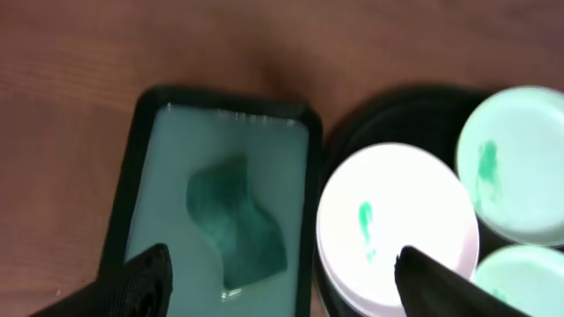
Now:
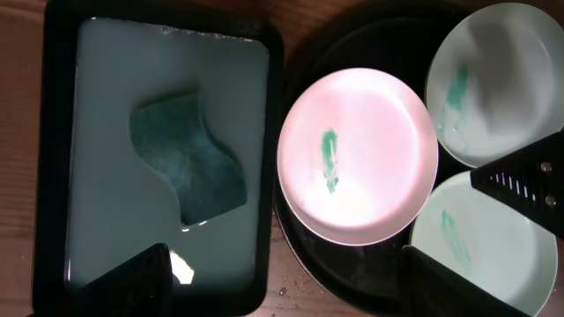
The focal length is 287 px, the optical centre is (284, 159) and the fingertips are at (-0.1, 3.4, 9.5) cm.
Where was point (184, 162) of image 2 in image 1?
[231, 227]
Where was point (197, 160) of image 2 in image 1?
[243, 226]
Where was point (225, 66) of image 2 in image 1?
[270, 143]
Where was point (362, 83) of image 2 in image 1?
[394, 157]
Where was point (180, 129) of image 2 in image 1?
[229, 196]
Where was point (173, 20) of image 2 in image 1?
[229, 105]
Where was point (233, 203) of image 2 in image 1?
[273, 269]
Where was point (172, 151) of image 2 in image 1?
[221, 216]
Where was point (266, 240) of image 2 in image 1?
[306, 312]
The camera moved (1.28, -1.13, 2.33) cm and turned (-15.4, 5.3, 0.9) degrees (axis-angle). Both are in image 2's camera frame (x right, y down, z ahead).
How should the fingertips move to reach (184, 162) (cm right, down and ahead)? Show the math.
Same point in image 1: (231, 227)
Lens distortion: small
Corrected for the turn = (231, 227) rotated by (15.4, -5.3, -0.9) degrees = (205, 150)
Disparity in x = 205 − 184 = 21 px
Pixels from centre = 205 − 284 = -79 px
Depth = (focal length × move right − pixels from centre × move ahead) / disparity = (287 × 1.28 − (-79) × 2.33) / 21 = (367.36 − (-184.07)) / 21 = 551.43 / 21 = 26.3 cm
Right of the camera = (x − centre x) × depth / focal length = (184 − 284) × 26.3 / 287 = -9.2 cm
Down from the camera = (y − centre y) × depth / focal length = (162 − 159) × 26.3 / 287 = 0.3 cm
Offset = (right, down, depth) − fingertips = (-9.2, 0.3, 26.3) − (-0.1, 3.4, 9.5) = (-9.1, -3.1, 16.8) cm
If I closed now, would that point be between the fingertips? no
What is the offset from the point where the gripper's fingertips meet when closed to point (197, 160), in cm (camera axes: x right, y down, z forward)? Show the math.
Same point in image 1: (243, 226)
Lens distortion: small
Corrected for the turn = (243, 226) rotated by (15.4, -5.3, -0.9) degrees = (217, 149)
Disparity in x = 217 − 197 = 20 px
Pixels from centre = 217 − 284 = -67 px
Depth = (focal length × move right − pixels from centre × move ahead) / disparity = (287 × 1.28 − (-67) × 2.33) / 20 = (367.36 − (-156.11)) / 20 = 523.47 / 20 = 26.2 cm
Right of the camera = (x − centre x) × depth / focal length = (197 − 284) × 26.2 / 287 = -7.9 cm
Down from the camera = (y − centre y) × depth / focal length = (160 − 159) × 26.2 / 287 = 0.1 cm
Offset = (right, down, depth) − fingertips = (-7.9, 0.1, 26.2) − (-0.1, 3.4, 9.5) = (-7.8, -3.3, 16.7) cm
If I closed now, would that point be between the fingertips? no
